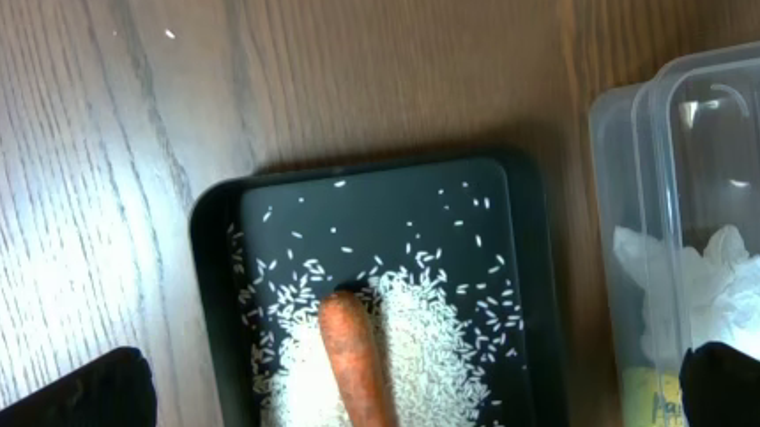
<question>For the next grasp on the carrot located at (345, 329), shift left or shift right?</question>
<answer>Going by the photo, left.</answer>
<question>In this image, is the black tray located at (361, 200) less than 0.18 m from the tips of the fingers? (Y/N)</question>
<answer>N</answer>
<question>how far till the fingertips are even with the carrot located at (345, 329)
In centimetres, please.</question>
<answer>The carrot located at (345, 329): 17.7 cm.</answer>
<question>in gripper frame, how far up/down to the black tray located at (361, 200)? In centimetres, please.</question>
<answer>Shift 9.0 cm down.</answer>
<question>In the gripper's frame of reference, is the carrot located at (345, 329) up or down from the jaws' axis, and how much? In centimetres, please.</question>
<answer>Move the gripper 14.5 cm down.</answer>
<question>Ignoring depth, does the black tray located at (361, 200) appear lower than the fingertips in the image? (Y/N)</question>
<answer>N.</answer>
